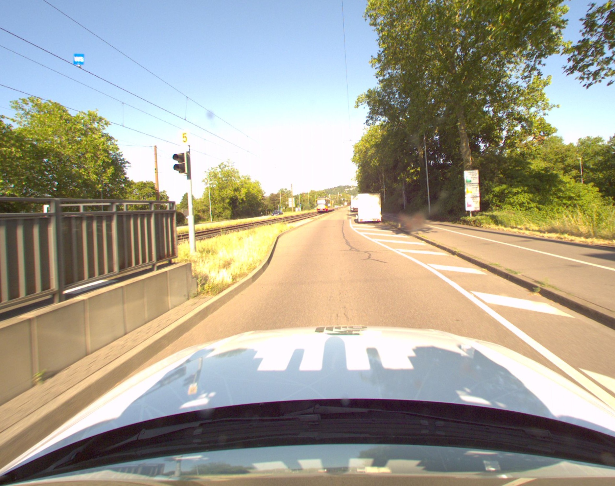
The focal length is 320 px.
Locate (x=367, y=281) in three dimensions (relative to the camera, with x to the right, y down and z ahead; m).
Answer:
(1.24, 0.75, 6.50)

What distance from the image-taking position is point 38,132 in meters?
32.3

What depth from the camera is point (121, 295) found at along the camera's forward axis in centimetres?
388

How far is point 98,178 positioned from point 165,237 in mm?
37931

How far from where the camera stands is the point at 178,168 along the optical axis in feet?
28.4

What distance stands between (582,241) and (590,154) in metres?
56.1

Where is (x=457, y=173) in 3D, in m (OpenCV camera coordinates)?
(10.41, -4.75, 20.78)

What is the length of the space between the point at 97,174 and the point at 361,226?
31.1 meters

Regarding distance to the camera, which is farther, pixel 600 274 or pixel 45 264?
pixel 600 274

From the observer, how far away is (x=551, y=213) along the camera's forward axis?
48.6 feet

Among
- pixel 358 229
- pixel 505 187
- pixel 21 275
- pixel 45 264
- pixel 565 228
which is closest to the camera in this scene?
pixel 21 275

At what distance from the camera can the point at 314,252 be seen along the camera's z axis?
10987 millimetres

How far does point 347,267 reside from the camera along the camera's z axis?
26.1 feet

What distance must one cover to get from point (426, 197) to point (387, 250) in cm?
2208

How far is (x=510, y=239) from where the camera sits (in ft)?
33.6

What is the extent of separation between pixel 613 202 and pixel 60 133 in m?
44.9

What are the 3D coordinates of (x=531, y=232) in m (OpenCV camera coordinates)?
(8.44, -0.35, 11.24)

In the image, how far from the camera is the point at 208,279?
6.10m

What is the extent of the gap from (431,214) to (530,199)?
32.7 ft

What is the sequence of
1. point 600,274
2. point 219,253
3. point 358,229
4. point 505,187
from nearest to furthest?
point 600,274, point 219,253, point 505,187, point 358,229

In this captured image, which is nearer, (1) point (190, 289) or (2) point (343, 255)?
(1) point (190, 289)

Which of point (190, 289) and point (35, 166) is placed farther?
point (35, 166)

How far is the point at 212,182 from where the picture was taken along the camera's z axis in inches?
2880
